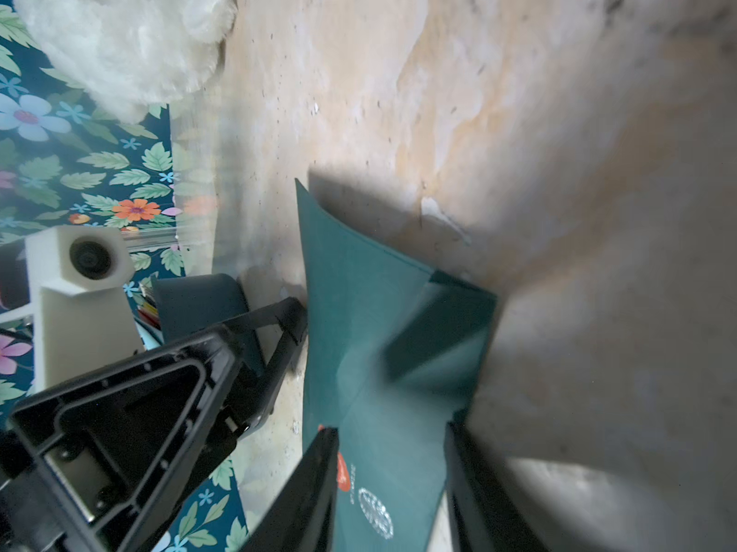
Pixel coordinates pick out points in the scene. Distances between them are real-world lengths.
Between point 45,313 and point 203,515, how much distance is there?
0.736 metres

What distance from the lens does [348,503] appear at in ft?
0.474

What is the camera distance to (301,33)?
0.417 feet

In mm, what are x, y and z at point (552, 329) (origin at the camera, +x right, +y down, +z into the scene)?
(40, 11, 65)

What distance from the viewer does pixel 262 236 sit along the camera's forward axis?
214 millimetres

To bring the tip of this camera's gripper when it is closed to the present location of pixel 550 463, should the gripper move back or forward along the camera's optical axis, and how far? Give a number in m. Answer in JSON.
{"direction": "back", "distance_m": 0.025}

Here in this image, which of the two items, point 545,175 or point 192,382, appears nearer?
point 545,175

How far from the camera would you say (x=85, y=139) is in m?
0.546

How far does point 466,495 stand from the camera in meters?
0.069

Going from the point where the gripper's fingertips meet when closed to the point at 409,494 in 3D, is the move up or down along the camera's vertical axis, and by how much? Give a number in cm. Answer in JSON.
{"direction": "down", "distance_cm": 2.4}

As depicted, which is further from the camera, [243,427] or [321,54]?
[243,427]

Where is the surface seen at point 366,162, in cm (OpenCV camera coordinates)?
(0.0, -3.7, 10.7)

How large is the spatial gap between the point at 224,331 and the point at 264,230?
0.098 metres

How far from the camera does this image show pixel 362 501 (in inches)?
5.39

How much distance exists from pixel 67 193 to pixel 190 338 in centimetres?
74.2

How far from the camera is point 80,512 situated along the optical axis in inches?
4.08

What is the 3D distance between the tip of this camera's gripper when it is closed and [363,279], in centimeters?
5.0

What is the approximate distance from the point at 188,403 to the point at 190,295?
0.165 m

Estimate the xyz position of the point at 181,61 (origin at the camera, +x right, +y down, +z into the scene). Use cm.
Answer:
(-11.9, -12.7, 19.9)

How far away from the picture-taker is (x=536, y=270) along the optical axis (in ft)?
0.216

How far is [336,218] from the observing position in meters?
0.130

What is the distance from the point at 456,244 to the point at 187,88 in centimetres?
23.4

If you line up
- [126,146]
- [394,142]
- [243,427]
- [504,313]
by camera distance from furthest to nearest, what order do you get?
[126,146]
[243,427]
[394,142]
[504,313]

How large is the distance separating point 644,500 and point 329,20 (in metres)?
0.152

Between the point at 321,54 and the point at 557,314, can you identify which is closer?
the point at 557,314

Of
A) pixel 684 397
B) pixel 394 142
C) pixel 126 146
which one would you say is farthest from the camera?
pixel 126 146

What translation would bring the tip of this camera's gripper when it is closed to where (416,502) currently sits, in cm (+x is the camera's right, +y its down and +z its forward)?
(1.2, 2.5, 1.3)
